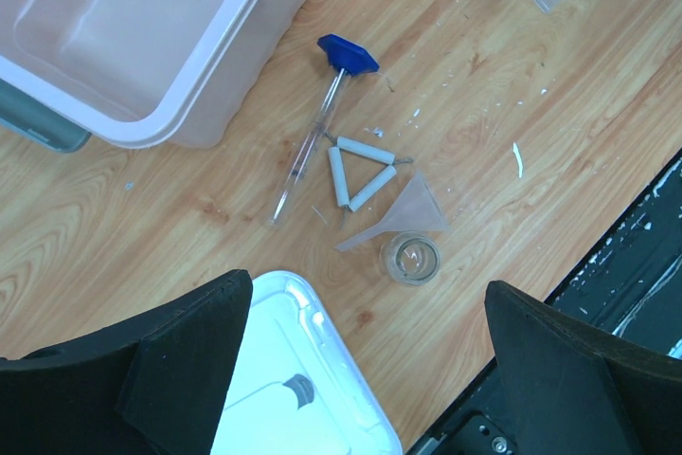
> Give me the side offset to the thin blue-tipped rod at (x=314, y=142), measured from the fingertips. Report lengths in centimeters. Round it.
left by 5
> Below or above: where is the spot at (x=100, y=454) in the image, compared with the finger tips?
Below.
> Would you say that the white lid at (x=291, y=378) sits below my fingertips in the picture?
Yes.
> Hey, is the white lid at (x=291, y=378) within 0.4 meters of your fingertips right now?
Yes.
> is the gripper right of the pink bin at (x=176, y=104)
Yes.
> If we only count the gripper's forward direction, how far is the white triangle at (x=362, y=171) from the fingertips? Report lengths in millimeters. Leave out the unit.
206
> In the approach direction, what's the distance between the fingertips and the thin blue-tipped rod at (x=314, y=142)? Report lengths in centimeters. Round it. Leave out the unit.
22
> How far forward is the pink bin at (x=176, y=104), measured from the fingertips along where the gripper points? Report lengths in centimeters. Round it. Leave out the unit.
12
